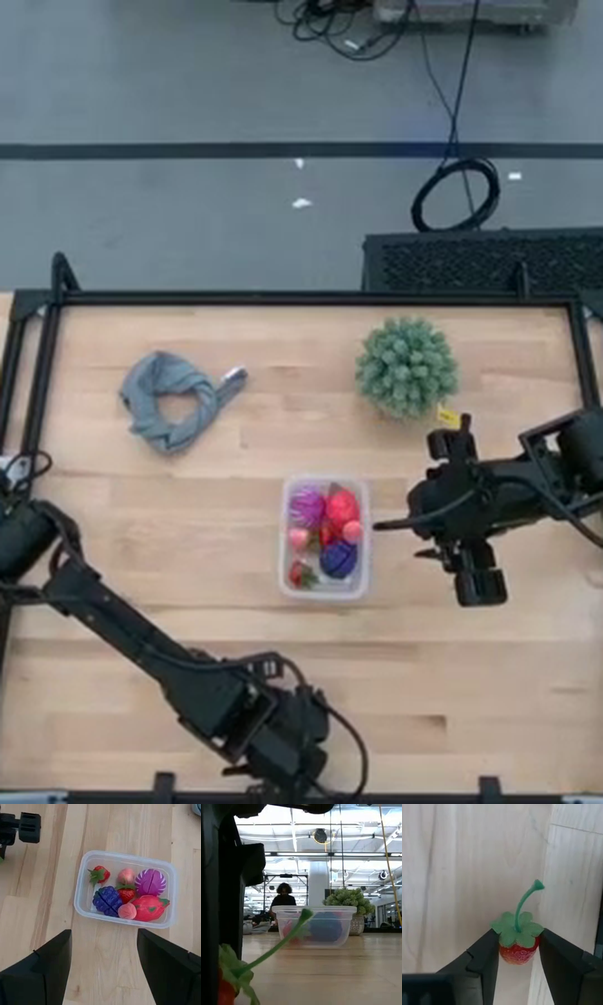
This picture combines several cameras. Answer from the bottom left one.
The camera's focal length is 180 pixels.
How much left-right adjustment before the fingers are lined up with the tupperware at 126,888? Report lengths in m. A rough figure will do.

Right: 0.06 meters.

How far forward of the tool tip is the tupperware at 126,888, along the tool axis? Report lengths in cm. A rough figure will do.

23 centimeters.

